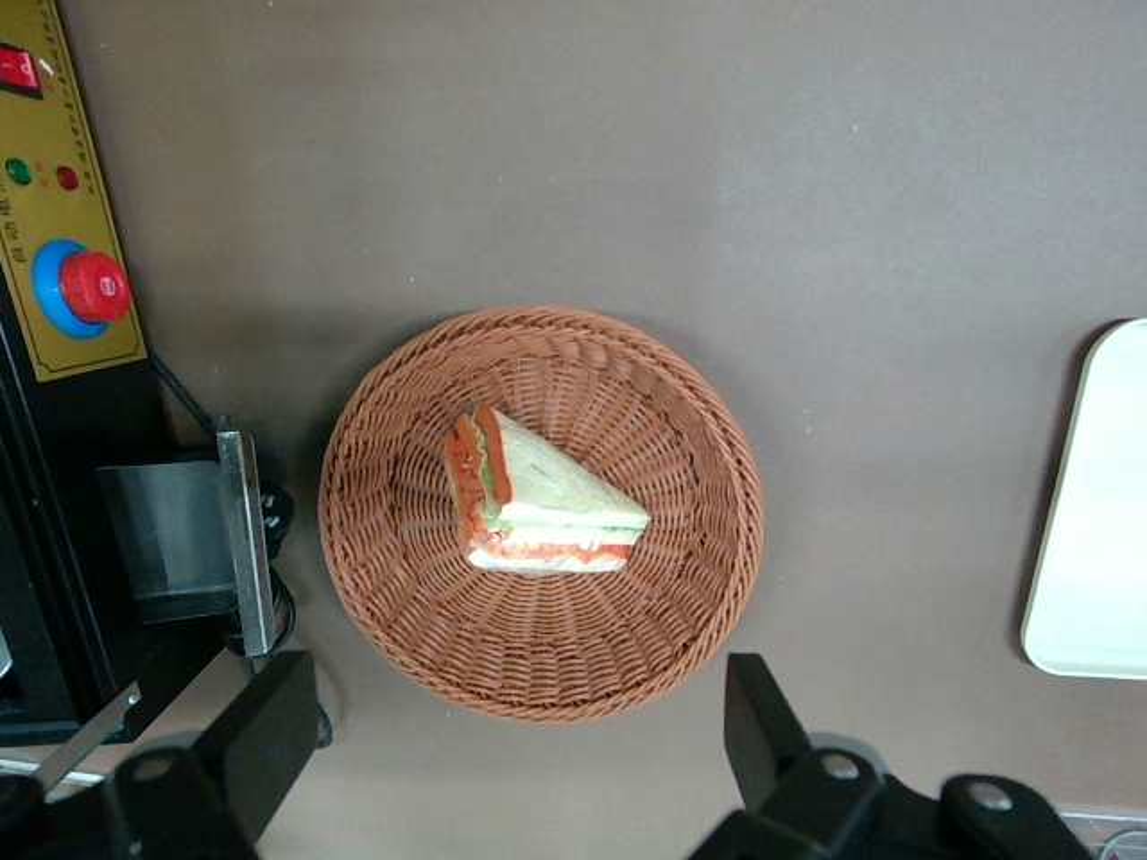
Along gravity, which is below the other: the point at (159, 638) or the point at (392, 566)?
The point at (392, 566) is lower.

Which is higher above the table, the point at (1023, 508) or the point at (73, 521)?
It's the point at (73, 521).

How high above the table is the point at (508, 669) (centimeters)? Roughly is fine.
It's 3 cm up.

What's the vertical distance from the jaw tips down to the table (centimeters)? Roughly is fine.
I'd estimate 34 cm.

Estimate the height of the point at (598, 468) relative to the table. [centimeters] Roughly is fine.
It's 2 cm up.

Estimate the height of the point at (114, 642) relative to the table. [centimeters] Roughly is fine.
Its height is 11 cm.

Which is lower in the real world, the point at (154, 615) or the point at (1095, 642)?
It's the point at (1095, 642).

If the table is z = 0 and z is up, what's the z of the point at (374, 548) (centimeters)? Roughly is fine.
Its height is 3 cm.

